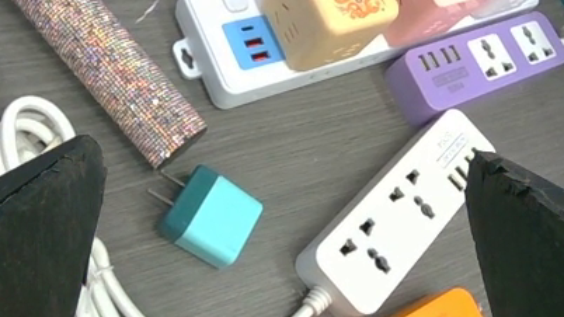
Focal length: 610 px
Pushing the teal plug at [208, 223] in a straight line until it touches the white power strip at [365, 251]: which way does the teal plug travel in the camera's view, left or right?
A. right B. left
A
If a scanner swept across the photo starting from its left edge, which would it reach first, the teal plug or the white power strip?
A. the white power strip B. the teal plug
B
